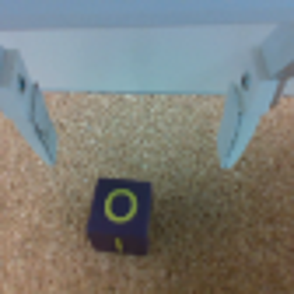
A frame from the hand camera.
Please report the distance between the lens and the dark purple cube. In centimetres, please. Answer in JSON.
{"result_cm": 20.9}
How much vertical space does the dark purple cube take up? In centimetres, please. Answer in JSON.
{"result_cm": 3.5}
